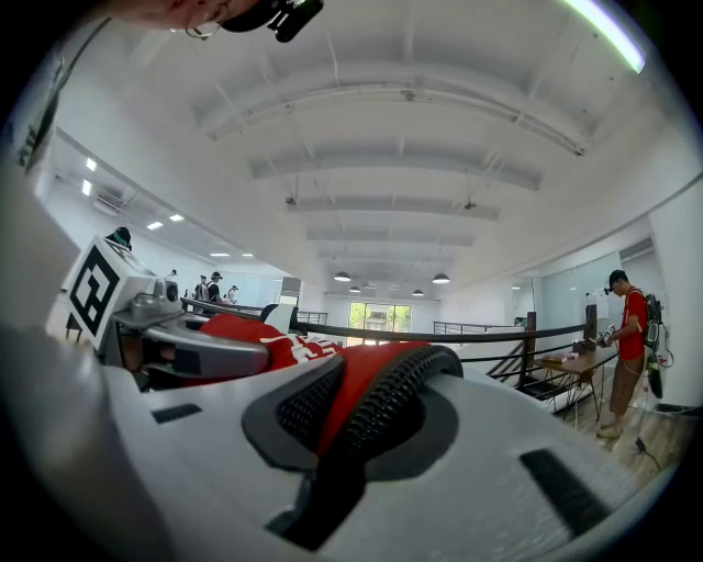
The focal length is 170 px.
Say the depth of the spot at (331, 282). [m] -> 7.96m
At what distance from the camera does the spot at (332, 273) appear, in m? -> 7.80m
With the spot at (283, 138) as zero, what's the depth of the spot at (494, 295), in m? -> 1.54m
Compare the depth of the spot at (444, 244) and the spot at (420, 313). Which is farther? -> the spot at (420, 313)
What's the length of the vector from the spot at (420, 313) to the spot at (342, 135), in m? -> 7.32m
